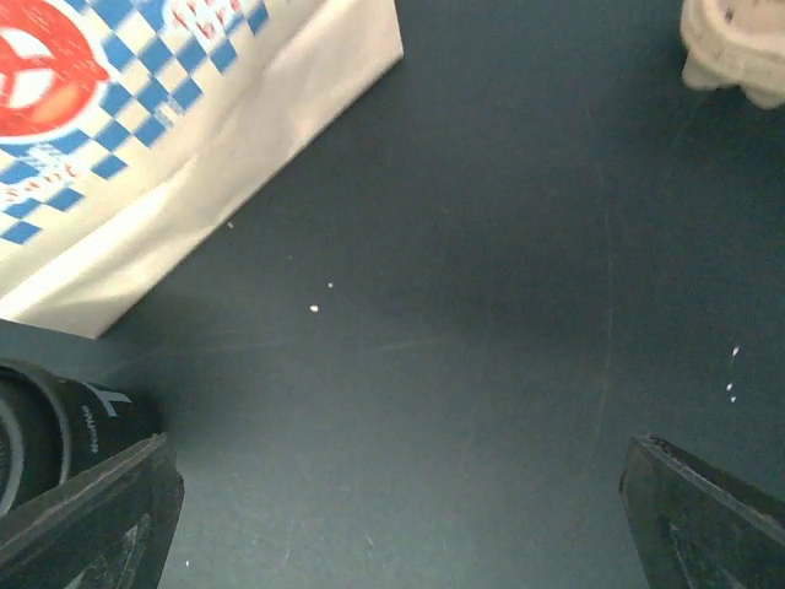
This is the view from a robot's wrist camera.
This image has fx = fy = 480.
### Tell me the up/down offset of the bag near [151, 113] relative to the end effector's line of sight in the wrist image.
53mm up

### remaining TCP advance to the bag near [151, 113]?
143mm

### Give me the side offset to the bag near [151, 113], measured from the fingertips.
106mm to the left

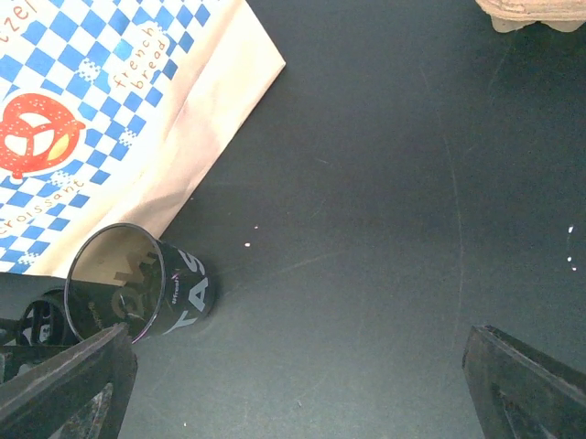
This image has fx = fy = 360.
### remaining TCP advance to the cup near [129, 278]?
171mm

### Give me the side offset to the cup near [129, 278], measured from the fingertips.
139mm to the left

